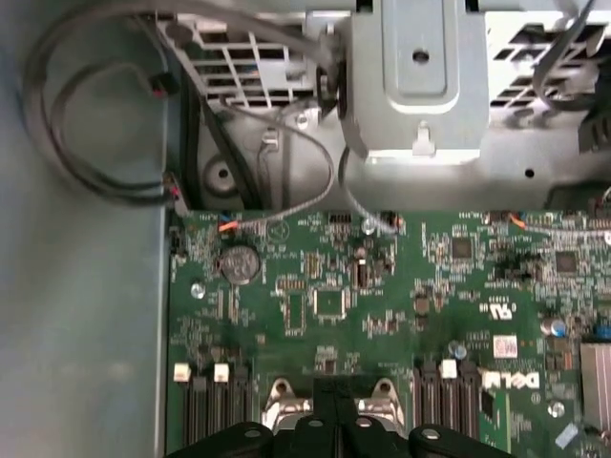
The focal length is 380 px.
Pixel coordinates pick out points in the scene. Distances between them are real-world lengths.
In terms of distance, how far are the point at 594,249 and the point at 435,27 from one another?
0.523ft

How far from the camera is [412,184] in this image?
226mm

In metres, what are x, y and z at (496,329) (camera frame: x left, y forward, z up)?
(-0.105, 0.205, -0.053)

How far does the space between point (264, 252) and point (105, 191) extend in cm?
9.4

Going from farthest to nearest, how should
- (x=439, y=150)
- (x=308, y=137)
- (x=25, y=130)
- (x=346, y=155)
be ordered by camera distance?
1. (x=308, y=137)
2. (x=346, y=155)
3. (x=439, y=150)
4. (x=25, y=130)

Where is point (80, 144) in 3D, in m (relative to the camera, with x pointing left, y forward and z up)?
(0.078, 0.130, 0.031)

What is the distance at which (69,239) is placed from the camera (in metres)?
0.127

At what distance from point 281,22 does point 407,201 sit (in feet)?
0.409

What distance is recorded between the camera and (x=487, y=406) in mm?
187

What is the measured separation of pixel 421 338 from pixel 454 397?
34 mm

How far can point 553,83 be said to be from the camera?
0.190 metres

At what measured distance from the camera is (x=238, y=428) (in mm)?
98

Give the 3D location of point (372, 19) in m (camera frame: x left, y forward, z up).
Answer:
(-0.024, 0.135, 0.077)

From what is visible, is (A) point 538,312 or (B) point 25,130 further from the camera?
(A) point 538,312

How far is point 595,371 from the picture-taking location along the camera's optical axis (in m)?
0.192

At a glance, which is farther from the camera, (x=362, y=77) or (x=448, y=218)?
(x=448, y=218)

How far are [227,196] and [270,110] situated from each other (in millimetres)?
57

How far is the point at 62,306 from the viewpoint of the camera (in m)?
0.123

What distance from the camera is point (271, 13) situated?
0.138 metres

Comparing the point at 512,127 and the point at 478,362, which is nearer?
the point at 478,362

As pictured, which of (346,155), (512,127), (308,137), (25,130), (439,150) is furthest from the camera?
(512,127)

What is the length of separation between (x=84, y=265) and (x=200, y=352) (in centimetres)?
9.1

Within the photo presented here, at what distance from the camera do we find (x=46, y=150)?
4.33 inches
